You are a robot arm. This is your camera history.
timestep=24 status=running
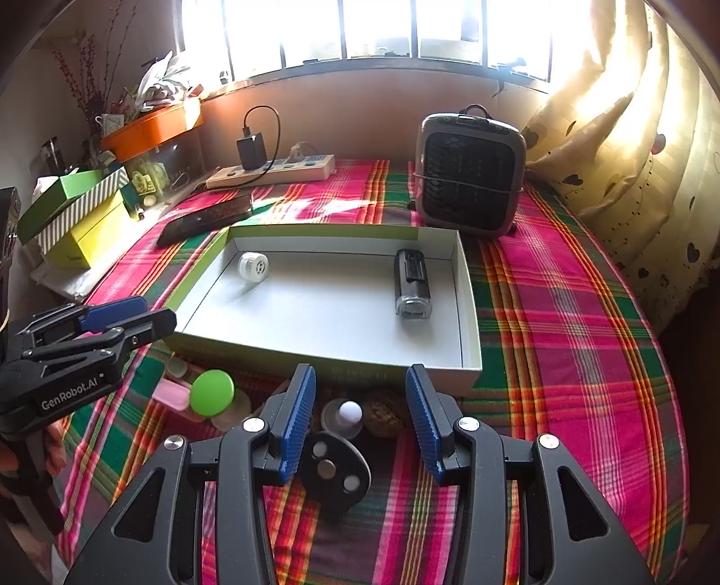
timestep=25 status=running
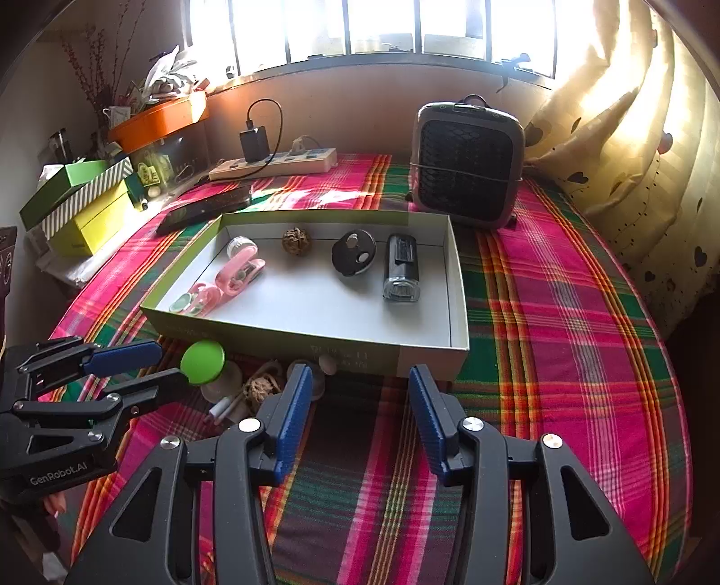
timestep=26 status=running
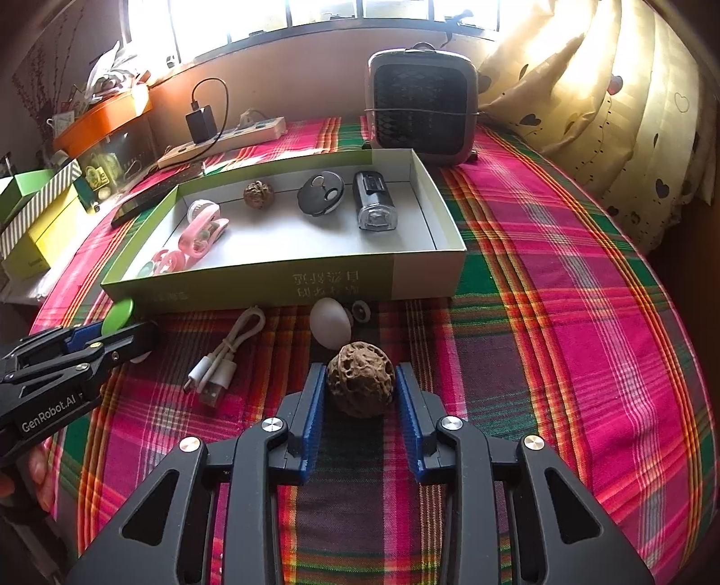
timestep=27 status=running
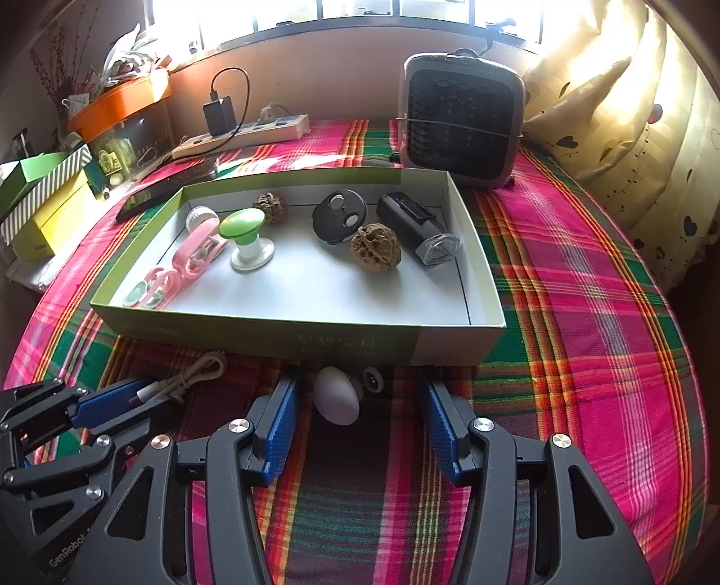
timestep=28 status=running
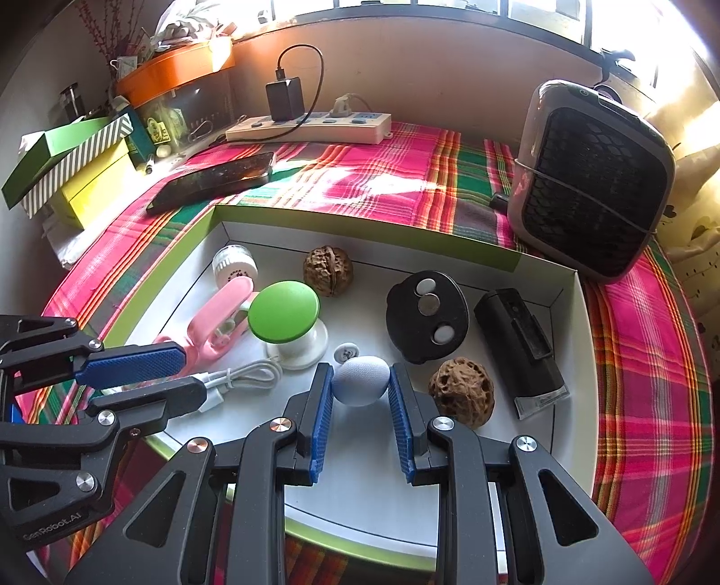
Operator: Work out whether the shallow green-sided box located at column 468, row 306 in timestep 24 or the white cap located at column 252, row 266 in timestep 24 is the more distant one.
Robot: the white cap
